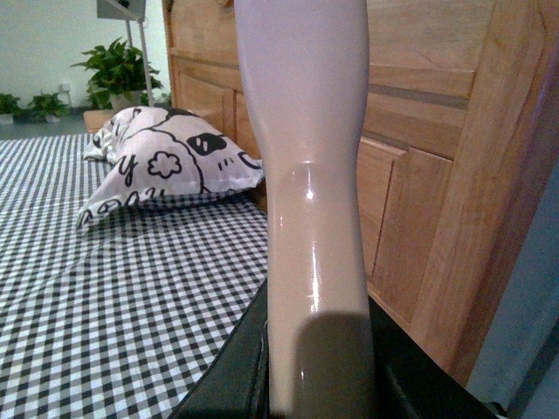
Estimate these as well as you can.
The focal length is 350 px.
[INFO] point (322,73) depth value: 9.5cm.
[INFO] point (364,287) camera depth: 7.9cm.
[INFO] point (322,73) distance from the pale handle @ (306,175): 3.0cm.
